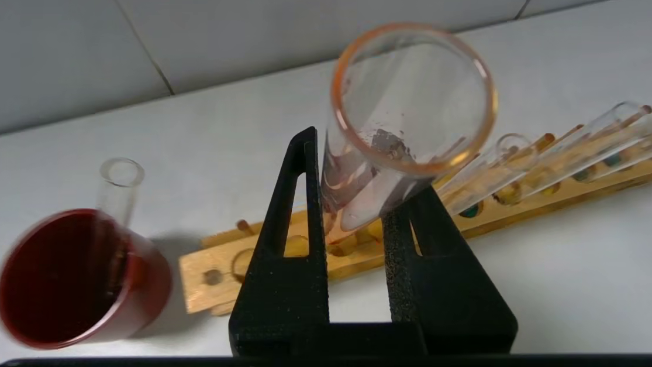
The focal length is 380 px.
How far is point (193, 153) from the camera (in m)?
0.36
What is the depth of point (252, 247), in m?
0.24
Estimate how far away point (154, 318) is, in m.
0.29
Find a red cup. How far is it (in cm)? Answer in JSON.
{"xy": [55, 312], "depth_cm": 25.3}
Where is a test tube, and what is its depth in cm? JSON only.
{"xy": [612, 133], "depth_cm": 27.1}
